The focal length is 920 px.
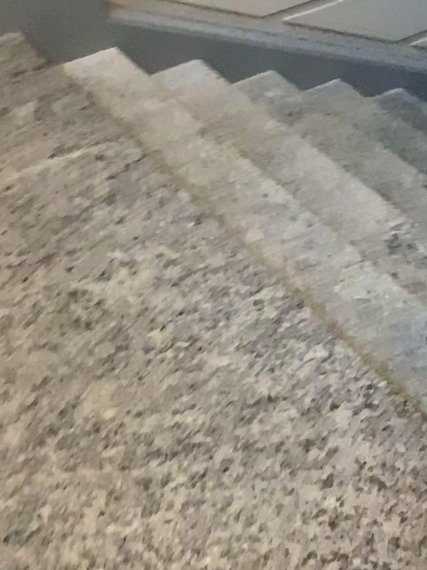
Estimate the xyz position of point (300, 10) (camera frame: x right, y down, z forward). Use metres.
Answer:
(0.33, -1.06, 3.64)

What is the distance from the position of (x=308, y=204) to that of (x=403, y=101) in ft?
5.23

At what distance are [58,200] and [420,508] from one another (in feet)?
3.97

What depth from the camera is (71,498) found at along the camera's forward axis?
1.62 meters

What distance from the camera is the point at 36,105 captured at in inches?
106

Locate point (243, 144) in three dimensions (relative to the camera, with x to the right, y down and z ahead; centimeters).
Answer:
(9, -43, 289)

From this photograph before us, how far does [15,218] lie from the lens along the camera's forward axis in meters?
2.27

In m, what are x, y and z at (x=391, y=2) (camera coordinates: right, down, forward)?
(0.72, -1.15, 3.87)

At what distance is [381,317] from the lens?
2157 mm

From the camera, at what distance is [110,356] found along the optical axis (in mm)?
1890

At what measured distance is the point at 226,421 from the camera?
1739 mm

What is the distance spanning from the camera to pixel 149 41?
333cm

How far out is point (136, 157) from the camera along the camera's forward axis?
2.46 meters

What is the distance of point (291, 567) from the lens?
149 centimetres
